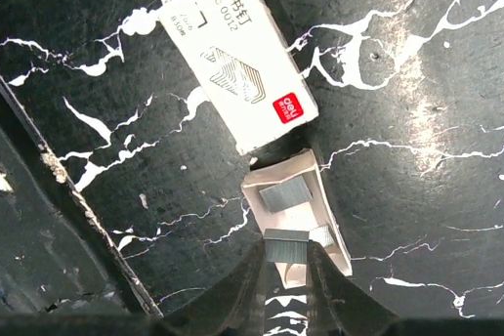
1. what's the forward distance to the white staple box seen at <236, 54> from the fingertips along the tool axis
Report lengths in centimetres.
3.2 cm.
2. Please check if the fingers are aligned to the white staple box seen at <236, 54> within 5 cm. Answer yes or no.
No.
